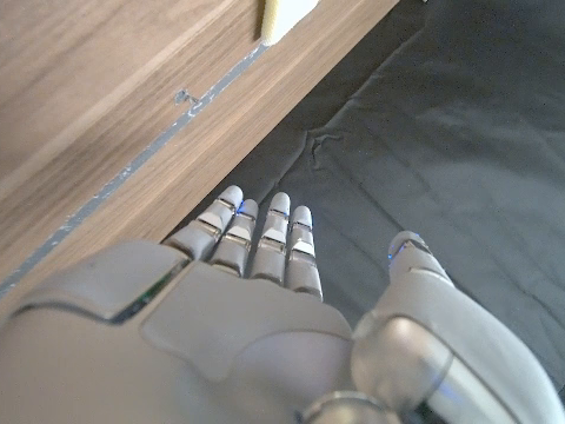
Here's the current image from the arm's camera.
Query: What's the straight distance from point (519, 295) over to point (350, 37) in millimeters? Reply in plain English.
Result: The estimated distance from point (350, 37) to point (519, 295) is 606 mm.
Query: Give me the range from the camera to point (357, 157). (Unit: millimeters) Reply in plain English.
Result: Point (357, 157) has a depth from the camera of 538 mm.
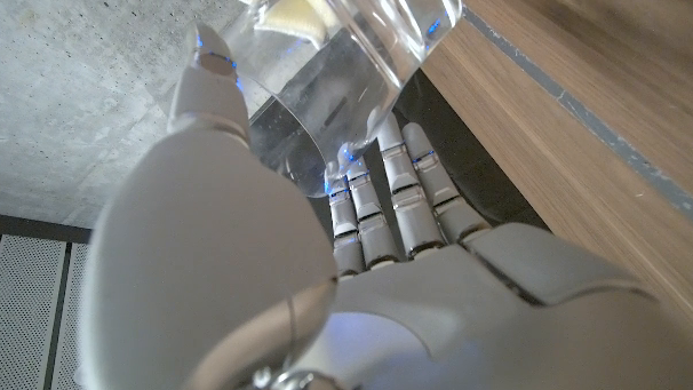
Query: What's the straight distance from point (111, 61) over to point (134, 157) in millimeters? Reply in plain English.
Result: The estimated distance from point (134, 157) to point (111, 61) is 381 mm.
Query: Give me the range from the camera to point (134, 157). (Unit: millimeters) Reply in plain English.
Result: Point (134, 157) has a depth from the camera of 1038 mm.
